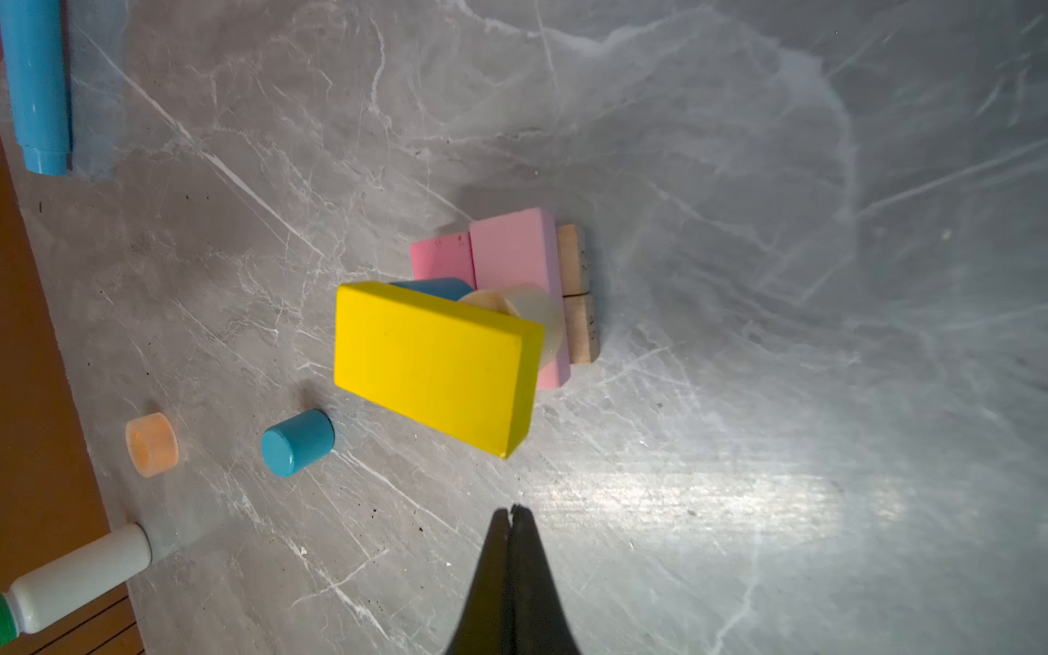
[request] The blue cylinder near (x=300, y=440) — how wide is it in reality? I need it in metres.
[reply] 0.028 meters
